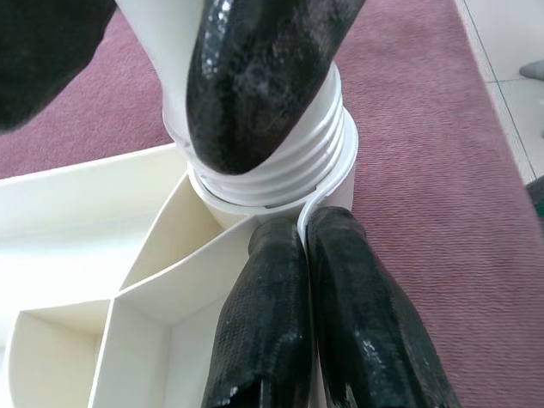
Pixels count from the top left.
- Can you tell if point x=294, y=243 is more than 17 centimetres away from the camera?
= No.
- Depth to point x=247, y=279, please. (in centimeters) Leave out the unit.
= 6.7
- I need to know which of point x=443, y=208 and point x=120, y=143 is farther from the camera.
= point x=120, y=143
